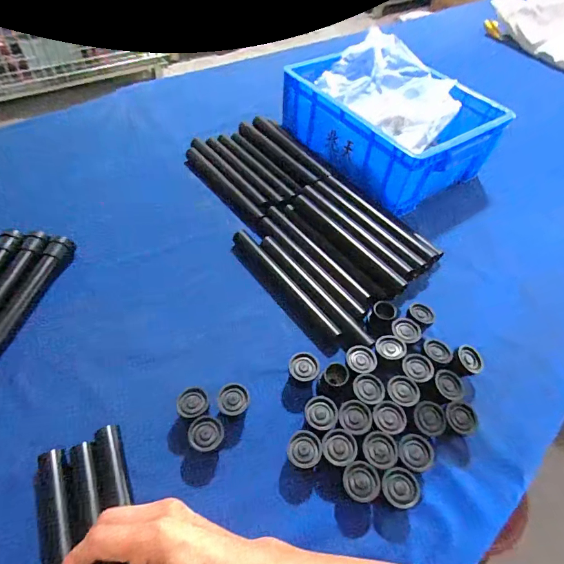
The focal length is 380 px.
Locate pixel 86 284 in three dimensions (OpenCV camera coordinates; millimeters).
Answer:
(-264, 3, 513)

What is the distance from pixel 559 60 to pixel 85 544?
4.678 ft

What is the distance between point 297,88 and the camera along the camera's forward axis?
683mm

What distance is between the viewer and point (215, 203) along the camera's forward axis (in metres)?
0.63

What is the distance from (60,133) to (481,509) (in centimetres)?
94.1

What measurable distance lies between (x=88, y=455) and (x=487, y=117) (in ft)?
2.54

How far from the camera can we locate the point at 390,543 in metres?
0.36

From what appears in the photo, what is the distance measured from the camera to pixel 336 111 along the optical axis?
635mm

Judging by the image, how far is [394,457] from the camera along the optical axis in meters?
0.38

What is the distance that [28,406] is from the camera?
0.44m

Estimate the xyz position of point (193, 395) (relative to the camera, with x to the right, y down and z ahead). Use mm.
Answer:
(-96, 123, 411)

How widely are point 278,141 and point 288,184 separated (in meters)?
0.11

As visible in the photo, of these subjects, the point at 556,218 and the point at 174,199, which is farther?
the point at 556,218

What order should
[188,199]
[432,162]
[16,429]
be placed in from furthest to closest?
1. [188,199]
2. [432,162]
3. [16,429]

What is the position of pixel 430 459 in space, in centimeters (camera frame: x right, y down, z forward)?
(15.0, 18.0, 38.4)

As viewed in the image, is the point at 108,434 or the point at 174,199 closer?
the point at 108,434

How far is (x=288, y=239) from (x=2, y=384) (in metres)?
0.41

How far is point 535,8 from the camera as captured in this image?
42.54 inches

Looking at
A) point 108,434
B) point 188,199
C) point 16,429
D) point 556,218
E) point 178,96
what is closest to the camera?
point 108,434

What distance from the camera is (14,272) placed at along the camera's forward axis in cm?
51.0

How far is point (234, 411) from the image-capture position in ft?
1.33

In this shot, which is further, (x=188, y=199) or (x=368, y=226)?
(x=188, y=199)

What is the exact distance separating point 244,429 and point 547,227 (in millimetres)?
1244
